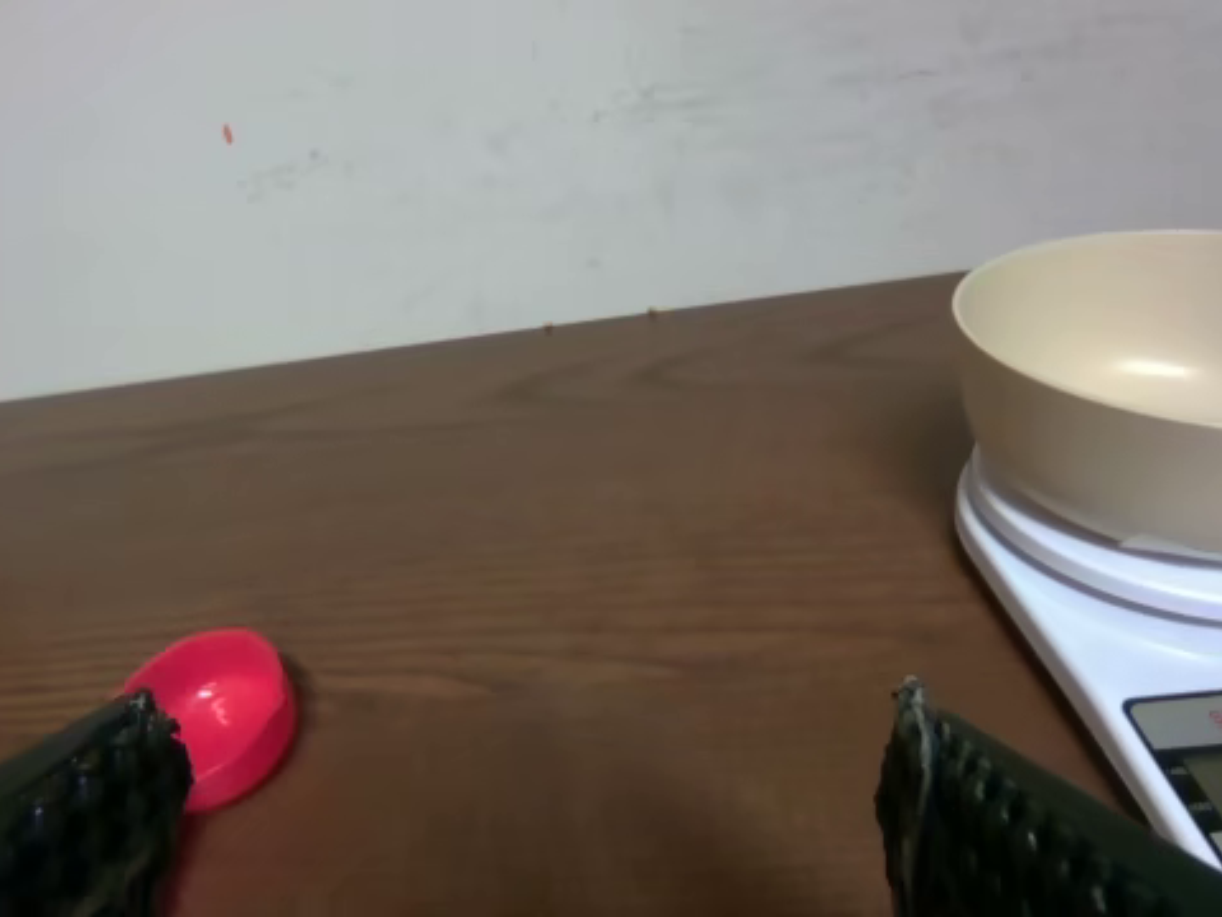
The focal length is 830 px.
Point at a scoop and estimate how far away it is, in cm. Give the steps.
Pixel: (217, 683)
Endpoints: (183, 641), (260, 782)
Apparent size = √((260 − 183)² + (782 − 641)²) = 161 px
Actual size ≈ 6.1 cm
Depth = focal length × actual size / apparent size = 830 × 6.1 / 161 = 31.4 cm
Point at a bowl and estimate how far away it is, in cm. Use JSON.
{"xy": [1151, 340], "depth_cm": 35.1}
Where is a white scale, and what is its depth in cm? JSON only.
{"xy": [1190, 650], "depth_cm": 26.2}
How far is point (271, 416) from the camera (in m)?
0.547
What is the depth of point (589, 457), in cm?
45.0
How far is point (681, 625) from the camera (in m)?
0.335
